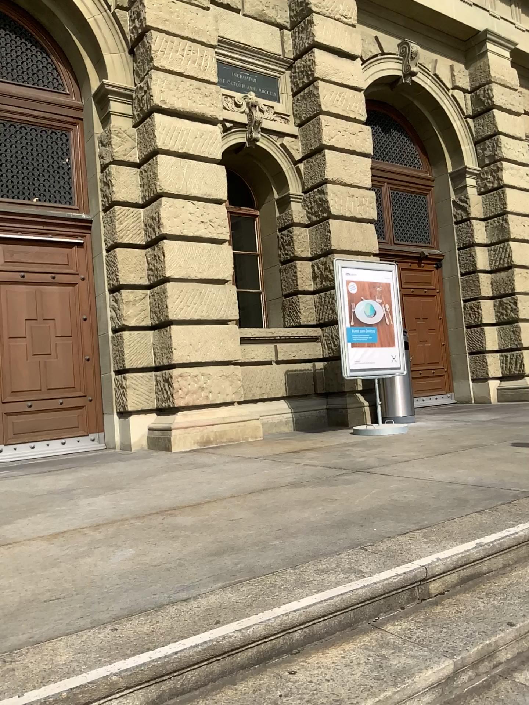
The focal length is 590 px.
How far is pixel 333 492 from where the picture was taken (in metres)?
3.43

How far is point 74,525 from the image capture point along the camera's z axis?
10.3ft

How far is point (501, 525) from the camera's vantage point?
2439 millimetres

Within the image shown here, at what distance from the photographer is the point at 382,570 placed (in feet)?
6.81

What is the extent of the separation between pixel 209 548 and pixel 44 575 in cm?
66

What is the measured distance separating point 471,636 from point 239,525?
4.08ft

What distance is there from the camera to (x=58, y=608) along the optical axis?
193 centimetres

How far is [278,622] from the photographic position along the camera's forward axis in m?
1.74

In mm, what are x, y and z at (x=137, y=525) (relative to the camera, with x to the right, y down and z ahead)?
(-640, 924, 2994)

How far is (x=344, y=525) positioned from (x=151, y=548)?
87 cm

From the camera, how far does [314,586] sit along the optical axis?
196cm

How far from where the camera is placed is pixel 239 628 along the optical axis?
5.54ft

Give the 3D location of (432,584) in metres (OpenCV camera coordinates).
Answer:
(0.63, 0.89, 2.19)

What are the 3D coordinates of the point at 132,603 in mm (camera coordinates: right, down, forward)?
(-431, 851, 1934)

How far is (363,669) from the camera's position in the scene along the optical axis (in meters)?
1.69
